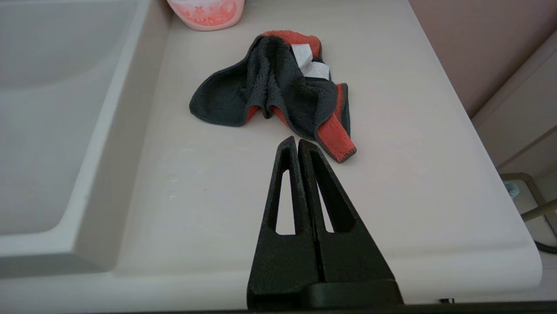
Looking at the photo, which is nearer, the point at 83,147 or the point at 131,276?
the point at 131,276

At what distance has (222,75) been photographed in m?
0.328

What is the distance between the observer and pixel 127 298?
23.8 centimetres

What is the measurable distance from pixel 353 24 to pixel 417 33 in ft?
0.293

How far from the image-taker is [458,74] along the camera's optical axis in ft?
1.993

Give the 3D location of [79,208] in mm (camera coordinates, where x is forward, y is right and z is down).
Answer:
(220, -159, 40)

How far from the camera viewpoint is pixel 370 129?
1.021 feet

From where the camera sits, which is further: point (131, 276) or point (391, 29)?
point (391, 29)

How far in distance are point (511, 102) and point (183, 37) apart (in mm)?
668

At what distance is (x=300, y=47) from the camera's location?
12.74 inches

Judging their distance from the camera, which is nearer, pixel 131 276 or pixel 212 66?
pixel 131 276

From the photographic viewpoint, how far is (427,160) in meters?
0.290

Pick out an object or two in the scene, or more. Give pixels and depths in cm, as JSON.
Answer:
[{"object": "towel", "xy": [278, 87], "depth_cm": 31.2}]

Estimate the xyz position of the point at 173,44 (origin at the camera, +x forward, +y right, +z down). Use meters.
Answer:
(0.386, -0.147, -0.158)

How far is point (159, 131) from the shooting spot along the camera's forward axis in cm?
31.6

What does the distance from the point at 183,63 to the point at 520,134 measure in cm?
72.9

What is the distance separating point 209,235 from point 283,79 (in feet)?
0.601

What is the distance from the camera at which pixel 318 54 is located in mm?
347
